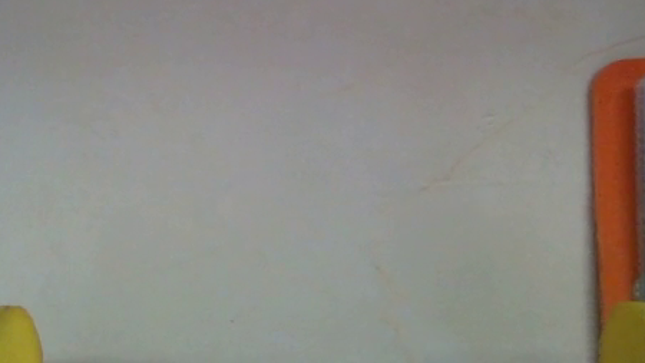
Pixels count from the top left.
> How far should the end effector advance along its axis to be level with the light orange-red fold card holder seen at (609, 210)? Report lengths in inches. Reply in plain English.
The light orange-red fold card holder seen at (609, 210) lies ahead of the gripper tips, along the gripper axis, by 1.4 inches.
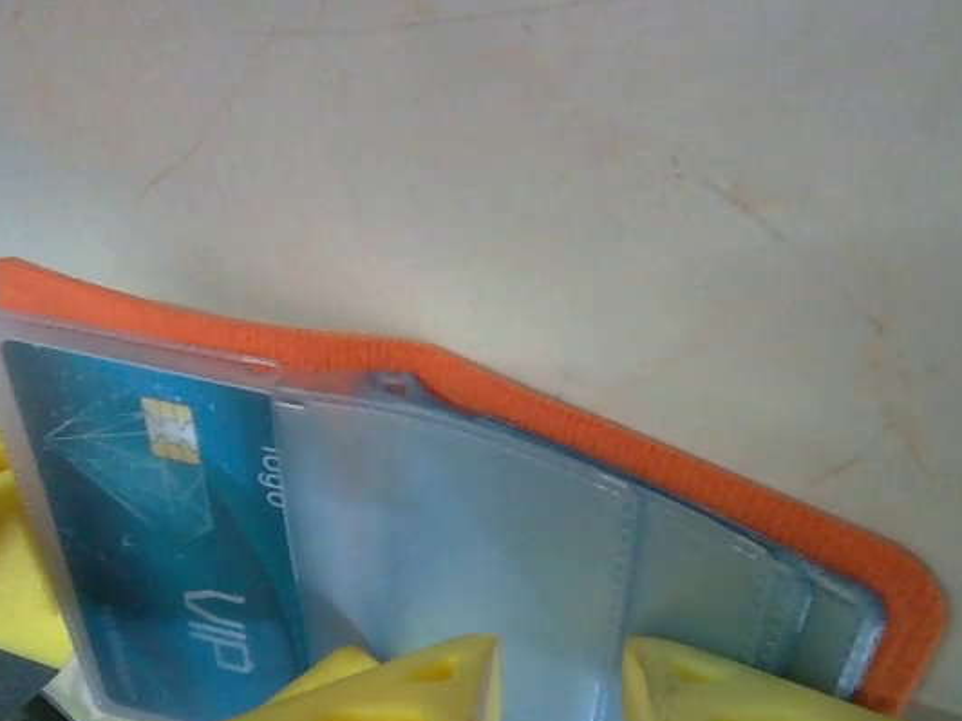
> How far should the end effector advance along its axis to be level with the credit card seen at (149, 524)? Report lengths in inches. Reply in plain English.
The credit card seen at (149, 524) lies ahead of the gripper tips, along the gripper axis, by 1.1 inches.
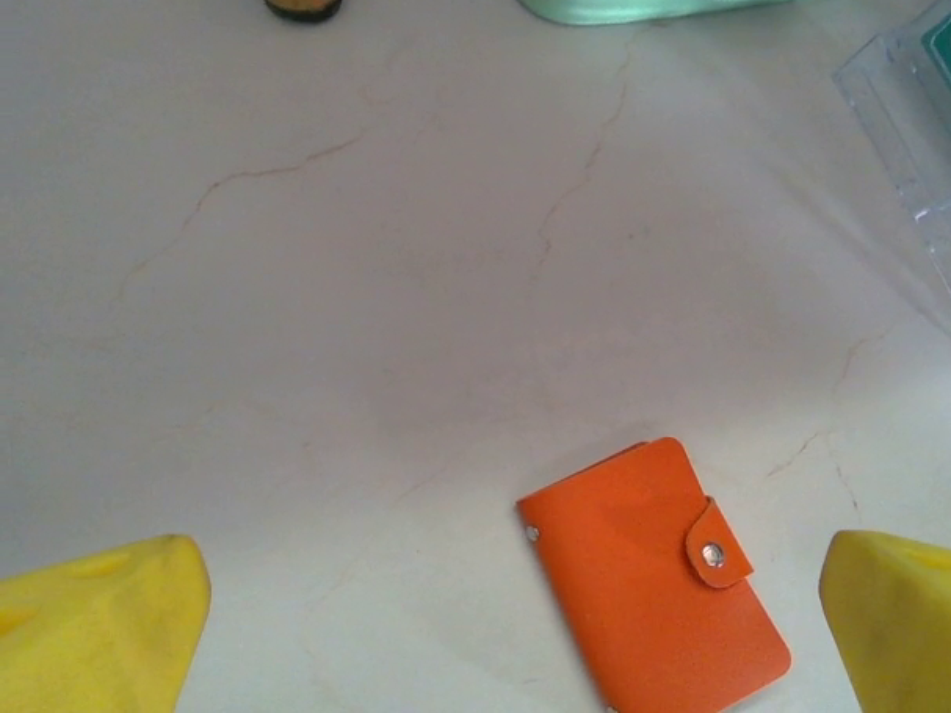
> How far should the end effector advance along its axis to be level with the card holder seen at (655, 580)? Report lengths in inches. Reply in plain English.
The card holder lies ahead of the gripper tips, along the gripper axis, by 4.4 inches.
